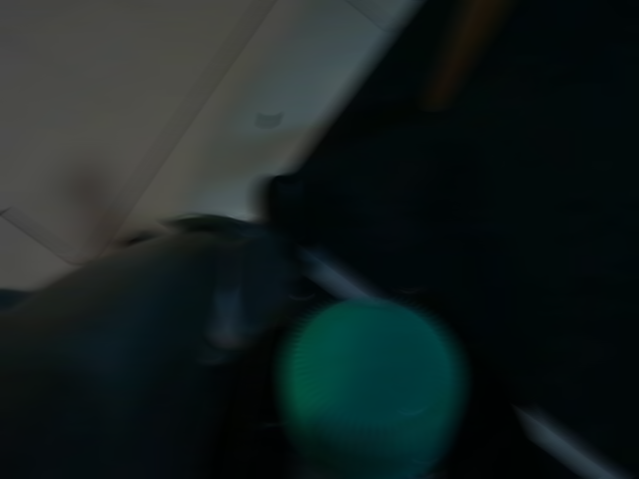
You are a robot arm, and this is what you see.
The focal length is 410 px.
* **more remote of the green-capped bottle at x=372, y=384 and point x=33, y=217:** point x=33, y=217
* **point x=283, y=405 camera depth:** 0.07 m
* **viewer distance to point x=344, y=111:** 0.61 m
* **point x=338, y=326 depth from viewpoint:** 0.07 m
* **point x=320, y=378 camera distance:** 0.07 m
